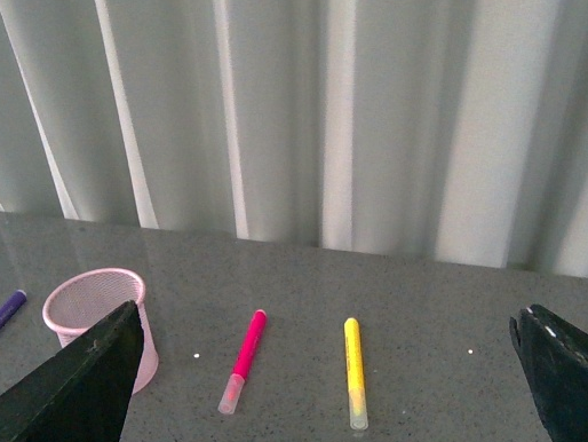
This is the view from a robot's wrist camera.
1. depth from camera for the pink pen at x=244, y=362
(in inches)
It's about 18.5 inches away.
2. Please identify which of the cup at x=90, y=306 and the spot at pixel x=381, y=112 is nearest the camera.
The nearer one is the cup at x=90, y=306.
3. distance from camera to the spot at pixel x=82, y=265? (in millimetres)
The spot at pixel x=82, y=265 sits about 638 millimetres away.
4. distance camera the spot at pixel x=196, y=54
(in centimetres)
60.9 centimetres from the camera.
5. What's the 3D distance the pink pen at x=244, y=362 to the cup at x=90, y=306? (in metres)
Best guess: 0.164 metres.
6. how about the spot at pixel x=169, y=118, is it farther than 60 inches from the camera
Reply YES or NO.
NO
